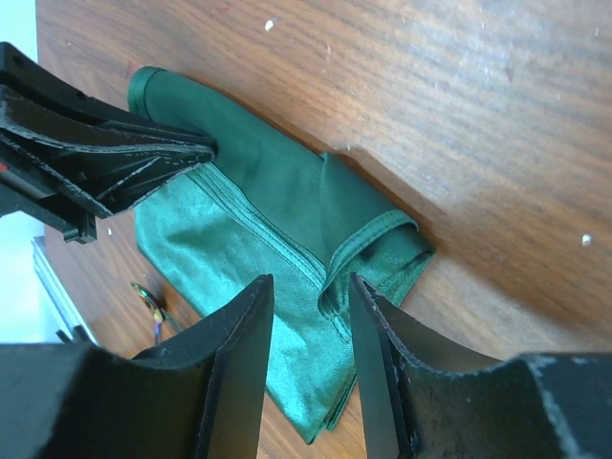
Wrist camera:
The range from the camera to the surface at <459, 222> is 0.166 metres.
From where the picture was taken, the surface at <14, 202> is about 0.196 metres away.
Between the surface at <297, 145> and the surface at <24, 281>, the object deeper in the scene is the surface at <24, 281>.
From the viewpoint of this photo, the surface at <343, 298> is 0.188 metres away.
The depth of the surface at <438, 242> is 0.174 metres.
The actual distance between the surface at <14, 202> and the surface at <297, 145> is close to 0.153 metres.
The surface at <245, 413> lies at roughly 0.089 metres from the camera.
